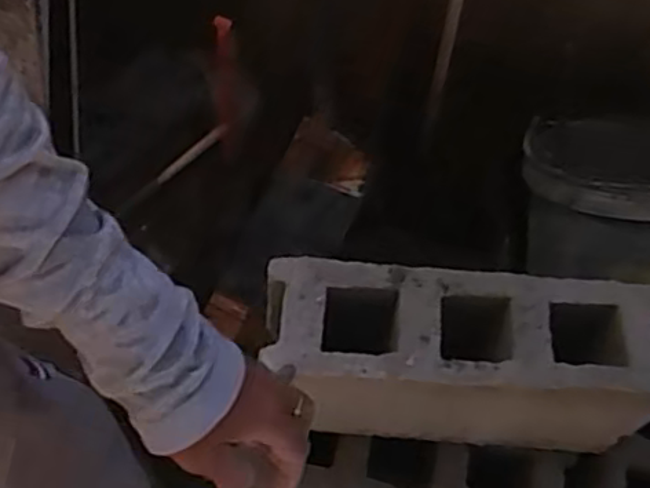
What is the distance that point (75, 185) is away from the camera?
0.402 m

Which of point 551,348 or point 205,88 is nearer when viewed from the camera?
point 551,348

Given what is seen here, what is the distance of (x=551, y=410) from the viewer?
0.773 m

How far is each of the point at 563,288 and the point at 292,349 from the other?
28.2 cm

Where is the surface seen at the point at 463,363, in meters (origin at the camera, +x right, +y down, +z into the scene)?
(0.130, 0.112, 0.735)

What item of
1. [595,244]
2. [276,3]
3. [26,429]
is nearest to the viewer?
[26,429]

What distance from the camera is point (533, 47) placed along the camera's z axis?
1.480 meters

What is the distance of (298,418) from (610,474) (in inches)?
20.62

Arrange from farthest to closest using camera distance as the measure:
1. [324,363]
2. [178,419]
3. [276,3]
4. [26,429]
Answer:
1. [276,3]
2. [324,363]
3. [26,429]
4. [178,419]

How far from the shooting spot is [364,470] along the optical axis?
0.878m

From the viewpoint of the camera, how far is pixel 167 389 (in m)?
0.441

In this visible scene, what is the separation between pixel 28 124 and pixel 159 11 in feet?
3.991

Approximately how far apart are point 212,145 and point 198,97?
0.104 meters

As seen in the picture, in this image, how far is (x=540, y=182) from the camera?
124.7 centimetres

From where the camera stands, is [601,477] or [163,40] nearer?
[601,477]

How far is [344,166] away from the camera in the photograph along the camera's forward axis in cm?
136.9

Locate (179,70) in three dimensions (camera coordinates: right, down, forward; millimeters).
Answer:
(-292, -347, 1554)

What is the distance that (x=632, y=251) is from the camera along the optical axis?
1208mm

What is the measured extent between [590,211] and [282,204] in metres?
0.531

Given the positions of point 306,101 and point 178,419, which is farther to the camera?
point 306,101

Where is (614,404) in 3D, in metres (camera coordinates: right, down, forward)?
(0.276, 0.153, 0.751)

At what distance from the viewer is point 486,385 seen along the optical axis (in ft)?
2.383

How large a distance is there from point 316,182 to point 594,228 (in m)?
0.473
